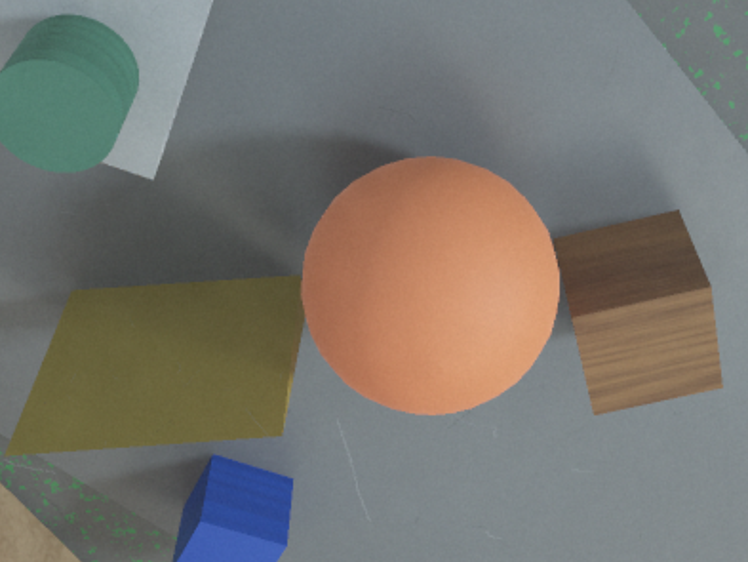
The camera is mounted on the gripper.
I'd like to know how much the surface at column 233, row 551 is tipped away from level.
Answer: 0 degrees.
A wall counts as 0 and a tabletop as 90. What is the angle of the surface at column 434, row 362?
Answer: 84 degrees.
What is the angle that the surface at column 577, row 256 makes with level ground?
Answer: 90 degrees.
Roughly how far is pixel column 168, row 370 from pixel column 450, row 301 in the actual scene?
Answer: 7 centimeters.
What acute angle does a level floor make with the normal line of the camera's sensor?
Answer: 54 degrees.
